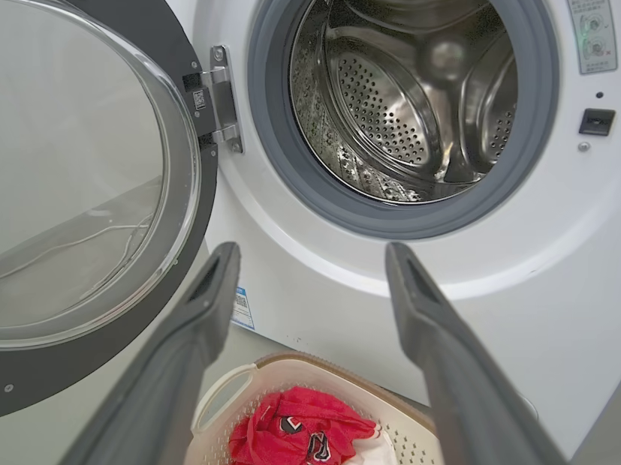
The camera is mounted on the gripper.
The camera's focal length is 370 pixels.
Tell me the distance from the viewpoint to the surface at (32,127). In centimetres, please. 36.6 centimetres.
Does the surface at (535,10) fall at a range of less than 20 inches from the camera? Yes.
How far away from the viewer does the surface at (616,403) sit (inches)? 23.5 inches.
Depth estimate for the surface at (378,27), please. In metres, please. 0.722 metres.
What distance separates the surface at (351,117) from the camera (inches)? 33.1 inches.
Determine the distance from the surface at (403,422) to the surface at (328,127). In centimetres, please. 59.2 centimetres.
